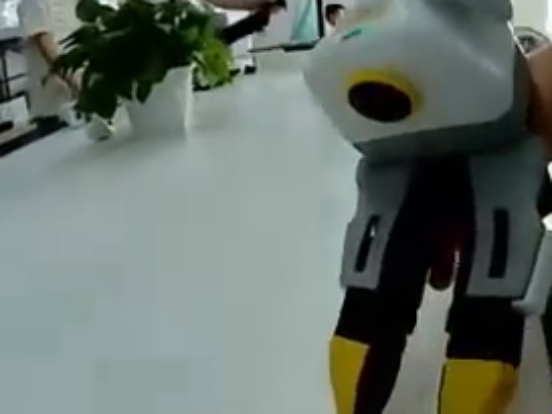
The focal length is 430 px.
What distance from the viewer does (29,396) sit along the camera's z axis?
21.8 centimetres

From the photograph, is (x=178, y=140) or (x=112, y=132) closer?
(x=178, y=140)

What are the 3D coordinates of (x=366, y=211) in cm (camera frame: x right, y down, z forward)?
(4.1, 0.2, 19.0)

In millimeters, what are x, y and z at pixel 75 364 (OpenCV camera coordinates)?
(-135, 96, 243)

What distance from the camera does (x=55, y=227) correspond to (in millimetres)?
473

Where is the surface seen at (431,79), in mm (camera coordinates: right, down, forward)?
(50, -44, 132)

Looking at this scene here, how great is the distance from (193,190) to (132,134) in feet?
1.581

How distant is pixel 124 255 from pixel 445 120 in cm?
31.5

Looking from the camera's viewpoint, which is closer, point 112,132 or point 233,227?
point 233,227

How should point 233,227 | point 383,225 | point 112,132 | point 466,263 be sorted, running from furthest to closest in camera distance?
point 112,132 → point 233,227 → point 383,225 → point 466,263

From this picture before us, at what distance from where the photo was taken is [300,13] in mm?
2094

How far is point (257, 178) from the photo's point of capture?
0.514 metres

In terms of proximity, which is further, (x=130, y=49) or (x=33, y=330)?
(x=130, y=49)

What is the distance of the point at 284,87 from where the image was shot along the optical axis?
1.251 meters

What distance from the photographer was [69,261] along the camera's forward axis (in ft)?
1.247

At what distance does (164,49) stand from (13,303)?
0.550 meters

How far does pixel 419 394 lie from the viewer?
0.186 metres

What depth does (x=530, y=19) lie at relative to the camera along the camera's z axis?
175.07 inches

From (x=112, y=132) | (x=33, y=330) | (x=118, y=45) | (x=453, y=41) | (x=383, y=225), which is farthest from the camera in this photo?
(x=112, y=132)

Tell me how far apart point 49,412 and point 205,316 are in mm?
123

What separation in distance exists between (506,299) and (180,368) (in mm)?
181

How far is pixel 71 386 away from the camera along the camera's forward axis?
0.735 feet

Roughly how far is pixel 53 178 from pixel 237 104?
1.685 feet
